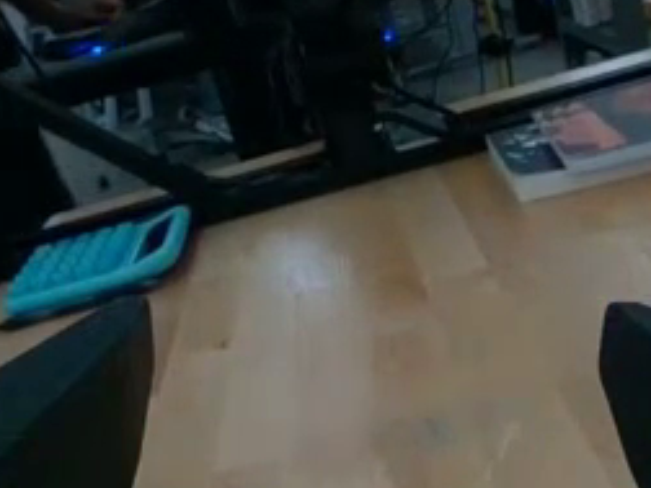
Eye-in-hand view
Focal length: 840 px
measured depth of pixel (639, 120): 0.643m
measured depth of pixel (264, 349): 0.529m
closer: pixel (71, 83) or pixel (647, 391): pixel (647, 391)
camera proximity pixel (63, 471) vs pixel (432, 329): pixel (63, 471)
3D dist pixel (264, 349) to pixel (639, 120): 0.338m
pixel (257, 471) distance to camera: 0.419m
Euclidean pixel (432, 329)–pixel (647, 391): 0.398m
est. distance pixel (63, 471) to pixel (71, 83): 1.132m
